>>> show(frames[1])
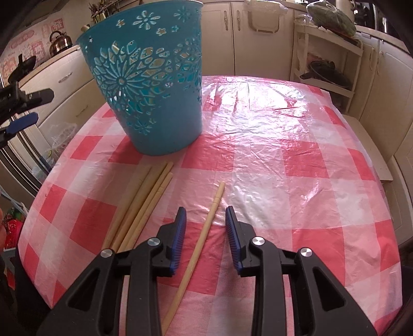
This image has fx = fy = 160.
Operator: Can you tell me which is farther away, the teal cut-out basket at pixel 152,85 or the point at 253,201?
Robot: the point at 253,201
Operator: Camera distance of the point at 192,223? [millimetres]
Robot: 128 mm
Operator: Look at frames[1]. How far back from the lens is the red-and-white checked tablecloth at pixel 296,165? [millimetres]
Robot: 152 mm
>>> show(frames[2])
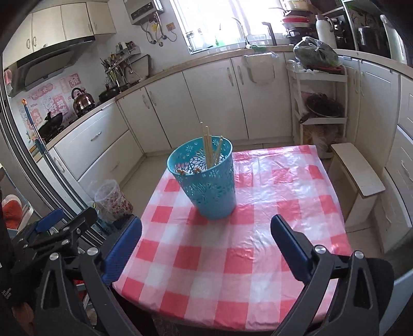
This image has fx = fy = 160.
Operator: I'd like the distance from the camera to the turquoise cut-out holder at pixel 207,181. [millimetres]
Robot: 276 mm
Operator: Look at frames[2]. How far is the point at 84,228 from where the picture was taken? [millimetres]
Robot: 113 mm
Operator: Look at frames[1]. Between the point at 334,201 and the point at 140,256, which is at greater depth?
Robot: the point at 334,201
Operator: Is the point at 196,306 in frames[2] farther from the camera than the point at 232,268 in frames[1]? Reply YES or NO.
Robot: YES
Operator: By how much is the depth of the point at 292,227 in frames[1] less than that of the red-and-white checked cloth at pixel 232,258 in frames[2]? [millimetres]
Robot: 166 mm
